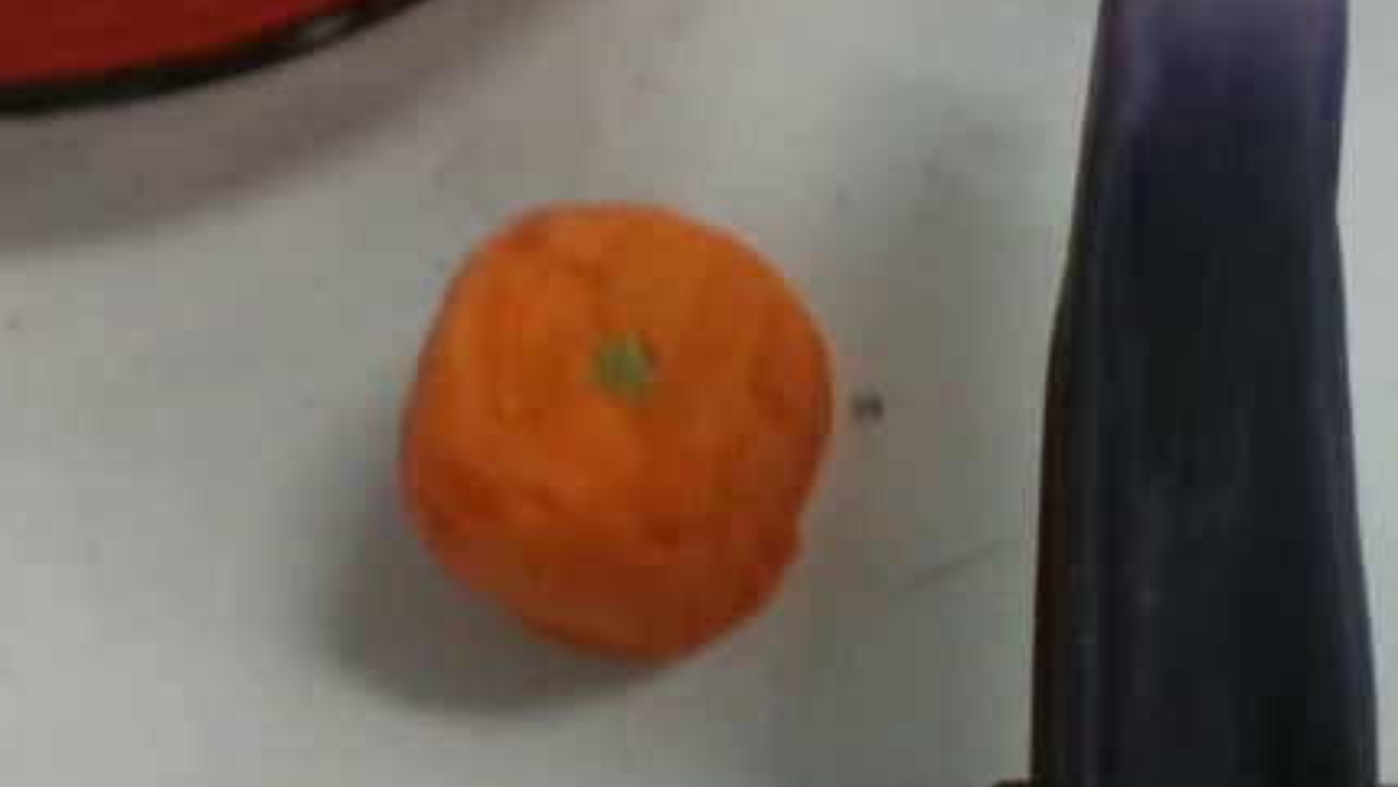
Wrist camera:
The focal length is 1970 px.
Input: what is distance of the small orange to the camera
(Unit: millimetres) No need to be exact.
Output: 252
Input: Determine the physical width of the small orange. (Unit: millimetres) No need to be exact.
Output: 56
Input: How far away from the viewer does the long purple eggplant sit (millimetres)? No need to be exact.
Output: 184
